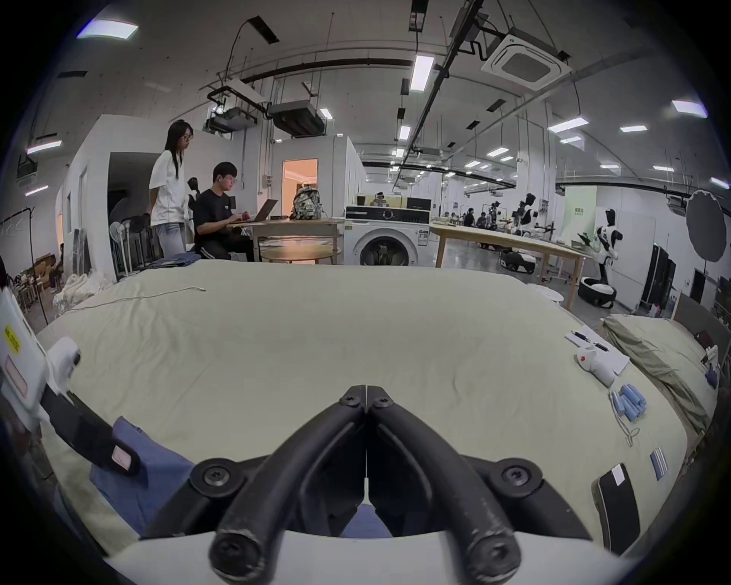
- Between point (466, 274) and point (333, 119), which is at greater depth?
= point (333, 119)
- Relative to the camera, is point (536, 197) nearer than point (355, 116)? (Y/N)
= Y
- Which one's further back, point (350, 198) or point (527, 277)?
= point (350, 198)
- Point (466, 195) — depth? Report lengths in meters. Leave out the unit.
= 6.91
